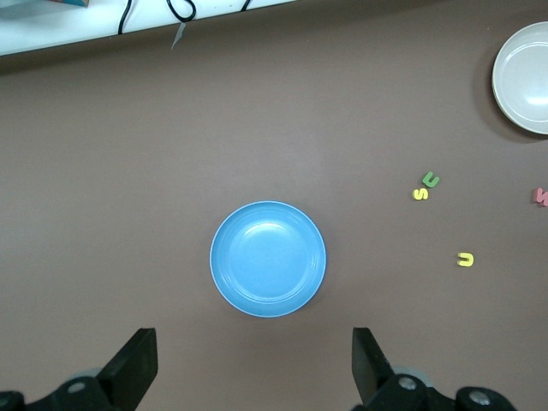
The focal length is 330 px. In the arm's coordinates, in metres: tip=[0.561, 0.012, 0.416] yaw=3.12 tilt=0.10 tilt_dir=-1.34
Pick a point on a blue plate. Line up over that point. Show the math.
Blue plate: at (267, 257)
Where the gripper would land: (277, 245)
Offset right in the image ~ -0.017 m
Offset up in the image ~ -0.020 m
Image right, in the arm's axes = (cos(yaw), sin(yaw)) = (cos(3.12), sin(3.12)) = (-1.000, 0.022)
Image up, in the arm's axes = (-sin(yaw), cos(yaw)) = (-0.022, -1.000)
Move = offset right * image right + offset up * image up = -0.017 * (-1.000, 0.022) + (-0.020) * (-0.022, -1.000) = (0.017, 0.020) m
New position = tip + move = (0.561, 0.012) + (0.017, 0.020) = (0.578, 0.032) m
Length of the move = sqrt(0.017**2 + 0.020**2) = 0.026 m
Lined up already (within 0.02 m)? 0.026 >= 0.02, so no
